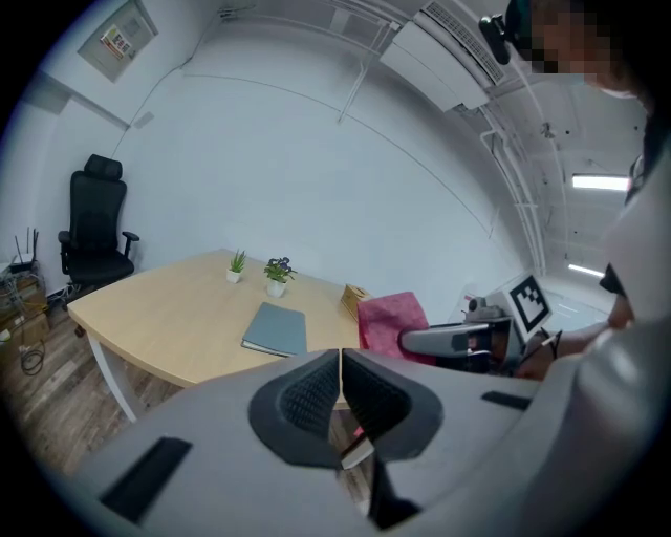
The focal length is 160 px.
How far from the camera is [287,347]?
1.107 feet

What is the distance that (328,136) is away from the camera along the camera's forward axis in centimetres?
108.4

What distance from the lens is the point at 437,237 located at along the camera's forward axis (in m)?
1.513

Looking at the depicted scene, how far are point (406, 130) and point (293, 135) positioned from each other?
1.114 meters

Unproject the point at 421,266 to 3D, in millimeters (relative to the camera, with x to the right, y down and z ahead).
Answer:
(899, -3, 1520)

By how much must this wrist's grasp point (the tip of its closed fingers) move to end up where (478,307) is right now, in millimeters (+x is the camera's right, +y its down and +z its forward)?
(188, 2, 60)

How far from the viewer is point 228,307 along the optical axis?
40.6 cm

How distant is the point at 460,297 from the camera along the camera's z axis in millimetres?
1718

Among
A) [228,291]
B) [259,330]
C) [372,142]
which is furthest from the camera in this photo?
[372,142]

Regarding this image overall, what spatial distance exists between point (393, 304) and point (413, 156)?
68.43 inches

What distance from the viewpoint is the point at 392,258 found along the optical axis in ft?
4.640

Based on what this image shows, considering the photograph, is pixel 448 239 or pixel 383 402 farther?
pixel 448 239

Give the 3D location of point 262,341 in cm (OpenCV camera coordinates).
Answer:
(-16.5, 16.9, 32.2)

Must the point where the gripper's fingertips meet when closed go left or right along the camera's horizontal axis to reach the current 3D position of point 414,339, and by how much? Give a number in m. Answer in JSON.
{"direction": "right", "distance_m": 0.083}

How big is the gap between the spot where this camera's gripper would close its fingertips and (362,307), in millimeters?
71

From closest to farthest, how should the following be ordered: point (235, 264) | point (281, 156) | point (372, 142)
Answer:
point (235, 264) < point (281, 156) < point (372, 142)

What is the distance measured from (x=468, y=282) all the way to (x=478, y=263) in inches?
13.40

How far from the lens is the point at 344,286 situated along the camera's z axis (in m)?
1.302

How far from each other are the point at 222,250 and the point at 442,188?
2161mm

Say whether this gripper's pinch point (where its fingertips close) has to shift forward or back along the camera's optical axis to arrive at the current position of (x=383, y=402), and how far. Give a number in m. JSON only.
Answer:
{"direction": "back", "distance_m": 0.048}

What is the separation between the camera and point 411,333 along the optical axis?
167 mm

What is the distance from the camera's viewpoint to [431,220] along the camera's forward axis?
145.9cm

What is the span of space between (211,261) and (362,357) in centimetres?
87.6

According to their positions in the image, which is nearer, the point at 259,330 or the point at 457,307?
the point at 259,330

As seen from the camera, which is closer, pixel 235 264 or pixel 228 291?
pixel 228 291

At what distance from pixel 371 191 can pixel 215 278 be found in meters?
1.268

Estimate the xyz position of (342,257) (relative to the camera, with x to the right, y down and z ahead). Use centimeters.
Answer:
(5.8, -8.0, 129.6)
